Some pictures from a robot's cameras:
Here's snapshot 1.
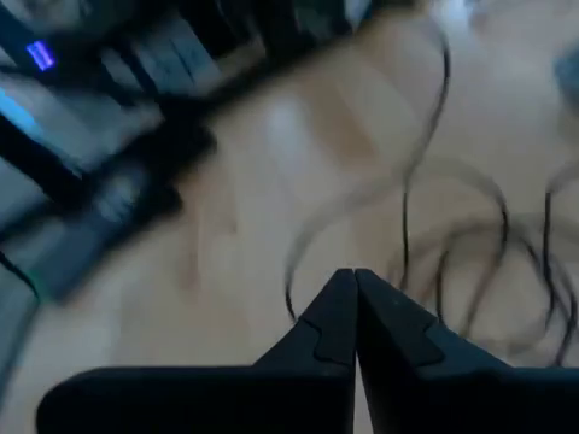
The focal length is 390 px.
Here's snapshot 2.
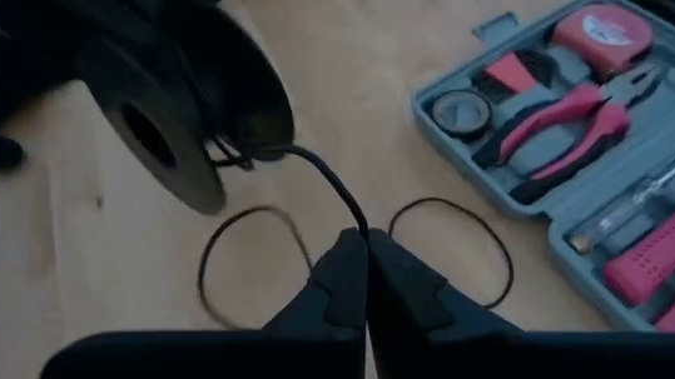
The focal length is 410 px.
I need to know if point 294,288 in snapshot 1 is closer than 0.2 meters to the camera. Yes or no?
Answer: no
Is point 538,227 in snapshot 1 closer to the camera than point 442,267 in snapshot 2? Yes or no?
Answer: yes
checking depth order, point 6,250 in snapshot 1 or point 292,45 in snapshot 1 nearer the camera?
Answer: point 292,45 in snapshot 1
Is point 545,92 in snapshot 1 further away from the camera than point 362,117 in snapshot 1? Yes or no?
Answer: no
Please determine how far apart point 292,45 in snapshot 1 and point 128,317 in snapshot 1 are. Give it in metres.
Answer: 0.366 meters
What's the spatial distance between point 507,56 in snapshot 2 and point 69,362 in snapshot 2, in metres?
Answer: 0.348 meters
